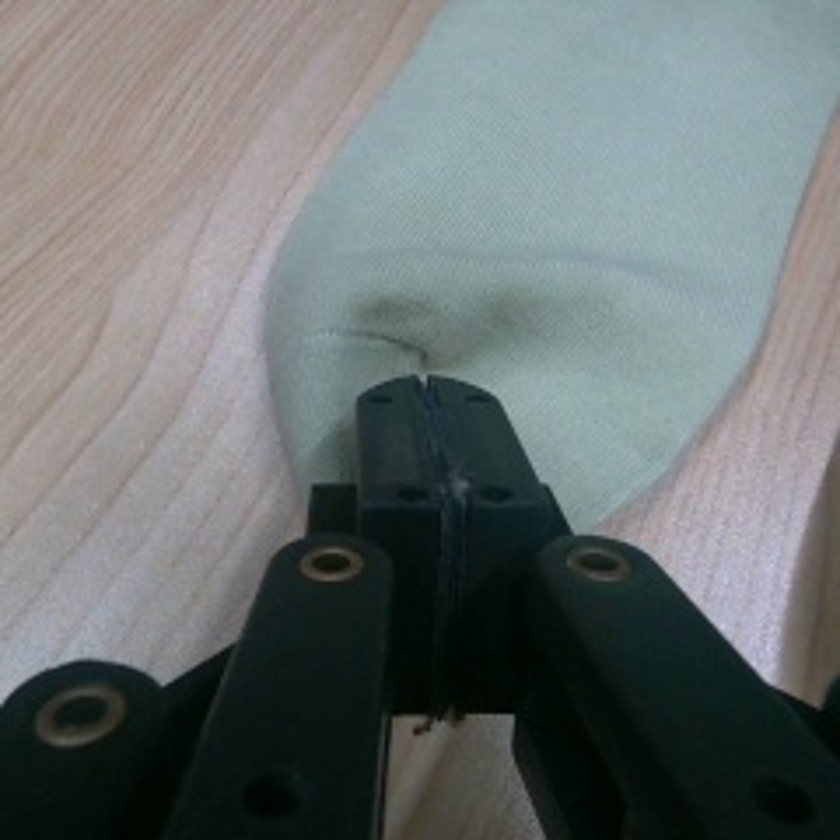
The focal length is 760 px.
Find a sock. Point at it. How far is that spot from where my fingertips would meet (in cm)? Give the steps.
Where the fingertips would meet: pixel (414, 471), depth ≈ 11.4 cm
Sock: pixel (533, 250), depth ≈ 11.4 cm
Forward = object depth − fingertip depth = 11.4 − 11.4 = 0.0 cm
Right of the fingertips ≈ 1.8 cm
Down from the fingertips ≈ -3.3 cm
Distance = √(forward² + right² + down²) = √(0.0² + 1.8² + (-3.3)²) = 3.8 cm
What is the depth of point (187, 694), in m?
0.06
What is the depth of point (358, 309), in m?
0.11
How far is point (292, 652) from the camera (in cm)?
6.0
